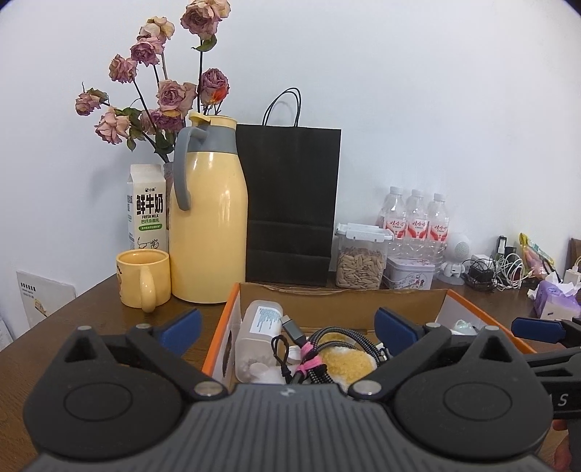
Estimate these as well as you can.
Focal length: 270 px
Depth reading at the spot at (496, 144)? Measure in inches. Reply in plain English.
Roughly 24.0 inches from the viewpoint.
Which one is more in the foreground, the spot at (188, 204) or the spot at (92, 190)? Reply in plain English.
The nearer one is the spot at (188, 204).
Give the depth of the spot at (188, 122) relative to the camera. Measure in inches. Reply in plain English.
Roughly 20.3 inches from the viewpoint.
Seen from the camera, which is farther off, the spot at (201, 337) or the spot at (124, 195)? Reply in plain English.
The spot at (124, 195) is the more distant one.
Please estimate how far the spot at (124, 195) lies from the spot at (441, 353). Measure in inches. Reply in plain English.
It comes to 31.2 inches.
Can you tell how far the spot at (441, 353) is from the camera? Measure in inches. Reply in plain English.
About 3.0 inches.
